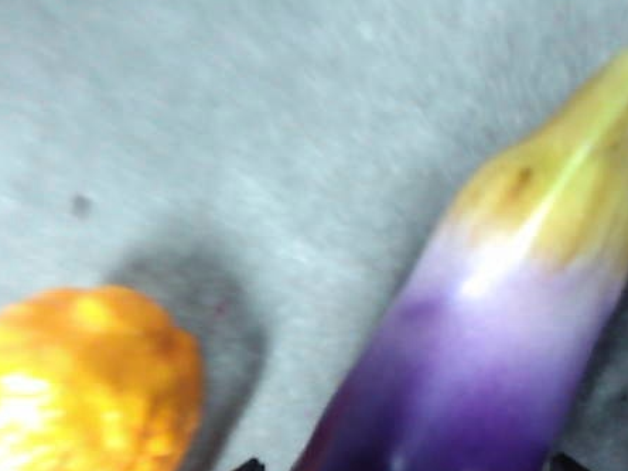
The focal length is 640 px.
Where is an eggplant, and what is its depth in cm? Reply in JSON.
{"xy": [437, 470], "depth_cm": 9.5}
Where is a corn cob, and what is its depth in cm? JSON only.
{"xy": [57, 456], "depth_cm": 12.0}
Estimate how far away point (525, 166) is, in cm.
10.2
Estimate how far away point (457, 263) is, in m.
0.102
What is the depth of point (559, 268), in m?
0.098
